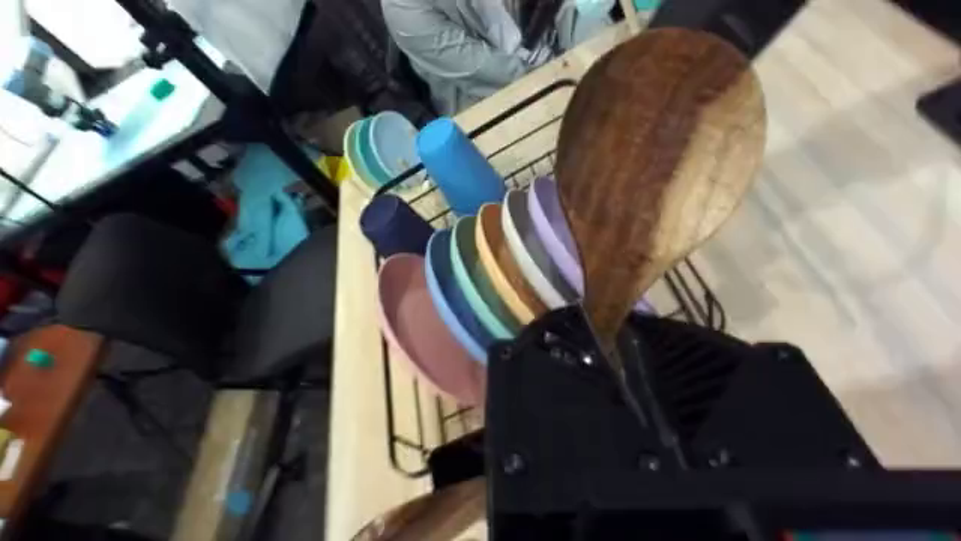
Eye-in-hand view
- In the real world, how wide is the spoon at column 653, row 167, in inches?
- Around 3.1 inches across.
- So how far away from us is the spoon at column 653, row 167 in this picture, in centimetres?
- Roughly 17.7 centimetres.
